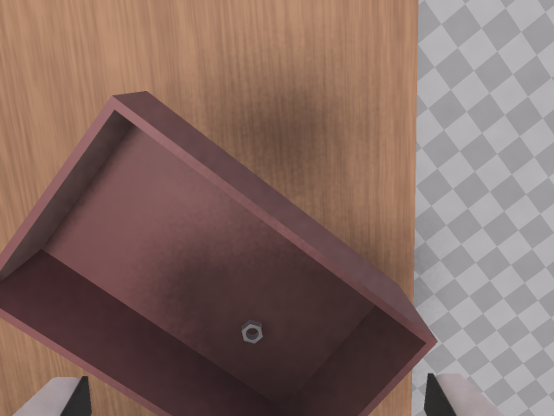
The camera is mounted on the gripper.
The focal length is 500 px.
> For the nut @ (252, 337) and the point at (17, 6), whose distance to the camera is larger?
The nut @ (252, 337)
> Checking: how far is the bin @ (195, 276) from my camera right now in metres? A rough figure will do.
Approx. 0.24m
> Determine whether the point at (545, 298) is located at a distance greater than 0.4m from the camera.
No
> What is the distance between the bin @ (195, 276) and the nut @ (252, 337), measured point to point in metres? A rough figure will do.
Approx. 0.04m
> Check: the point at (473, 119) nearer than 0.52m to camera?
Yes
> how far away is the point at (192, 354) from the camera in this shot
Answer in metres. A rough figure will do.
Approx. 0.25m
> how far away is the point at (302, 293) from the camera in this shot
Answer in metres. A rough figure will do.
Approx. 0.25m
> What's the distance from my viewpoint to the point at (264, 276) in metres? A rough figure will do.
Approx. 0.25m
